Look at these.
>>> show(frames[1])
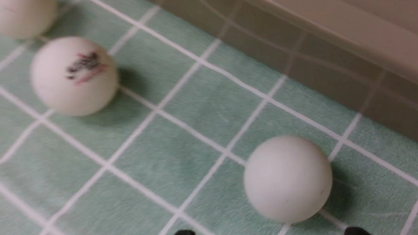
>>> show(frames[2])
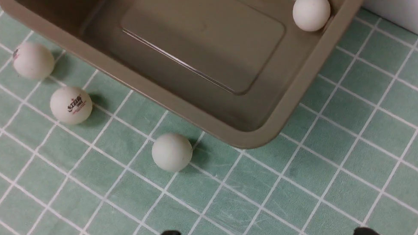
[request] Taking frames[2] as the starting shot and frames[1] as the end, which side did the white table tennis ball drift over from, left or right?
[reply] left
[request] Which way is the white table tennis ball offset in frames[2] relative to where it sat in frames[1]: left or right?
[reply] left
